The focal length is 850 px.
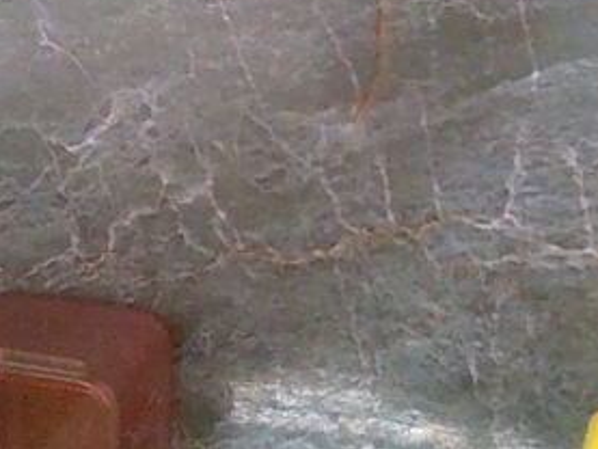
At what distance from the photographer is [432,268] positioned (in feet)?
0.340

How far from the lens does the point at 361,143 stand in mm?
101

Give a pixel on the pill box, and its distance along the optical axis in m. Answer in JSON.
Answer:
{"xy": [46, 432], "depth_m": 0.095}

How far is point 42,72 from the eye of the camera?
106 millimetres

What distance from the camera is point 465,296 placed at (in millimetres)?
104

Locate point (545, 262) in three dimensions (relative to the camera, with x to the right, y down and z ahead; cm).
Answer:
(2.9, 0.4, 10.1)

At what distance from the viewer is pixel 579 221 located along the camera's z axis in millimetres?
99

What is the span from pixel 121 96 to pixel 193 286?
26mm

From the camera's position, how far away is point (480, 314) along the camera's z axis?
4.10 inches

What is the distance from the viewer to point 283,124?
10.2 cm

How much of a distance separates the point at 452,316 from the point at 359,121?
0.026 metres

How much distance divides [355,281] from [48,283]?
42 mm

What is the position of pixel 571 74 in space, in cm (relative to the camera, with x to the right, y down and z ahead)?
(3.0, -1.7, 9.4)

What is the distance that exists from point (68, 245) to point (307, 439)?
0.041 meters

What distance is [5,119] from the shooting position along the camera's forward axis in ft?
0.358
